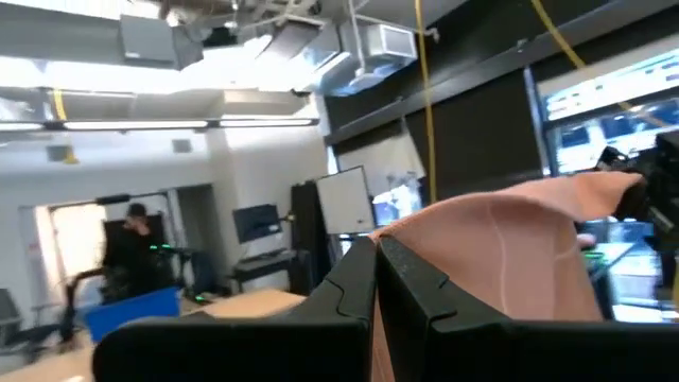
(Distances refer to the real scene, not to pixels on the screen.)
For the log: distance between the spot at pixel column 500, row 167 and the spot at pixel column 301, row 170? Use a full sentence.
The spot at pixel column 500, row 167 and the spot at pixel column 301, row 170 sit about 2.83 metres from each other.
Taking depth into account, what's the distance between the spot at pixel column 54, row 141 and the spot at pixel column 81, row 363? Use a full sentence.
A straight line from the spot at pixel column 54, row 141 to the spot at pixel column 81, row 363 would be 3.15 metres long.
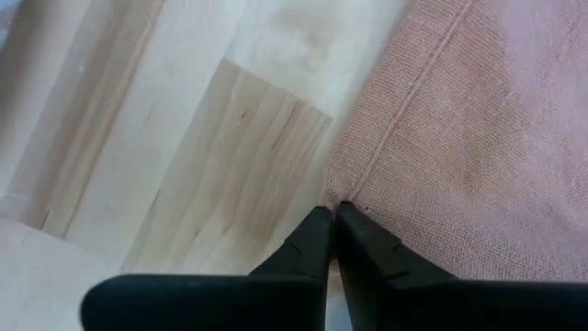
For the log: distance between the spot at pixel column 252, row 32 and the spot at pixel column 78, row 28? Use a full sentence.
The spot at pixel column 252, row 32 and the spot at pixel column 78, row 28 sit about 0.06 metres from each other.
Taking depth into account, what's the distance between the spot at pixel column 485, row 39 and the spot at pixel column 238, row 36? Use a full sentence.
A straight line from the spot at pixel column 485, row 39 to the spot at pixel column 238, row 36 would be 0.08 metres long.
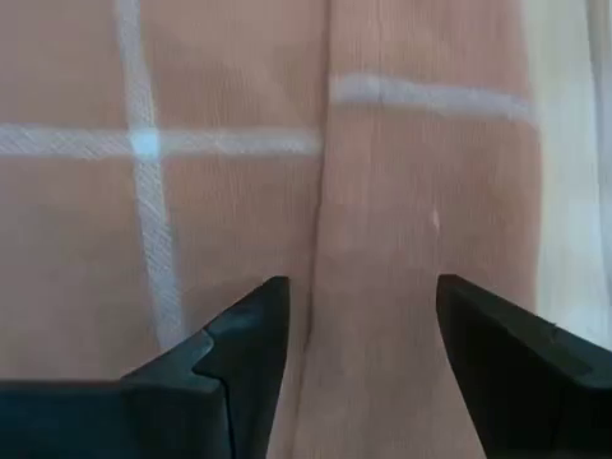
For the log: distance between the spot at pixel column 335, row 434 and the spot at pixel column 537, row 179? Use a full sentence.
The spot at pixel column 335, row 434 and the spot at pixel column 537, row 179 sit about 0.11 metres from each other.
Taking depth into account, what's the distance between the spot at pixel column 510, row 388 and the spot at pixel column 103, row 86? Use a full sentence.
A straight line from the spot at pixel column 510, row 388 to the spot at pixel column 103, row 86 would be 0.11 metres long.
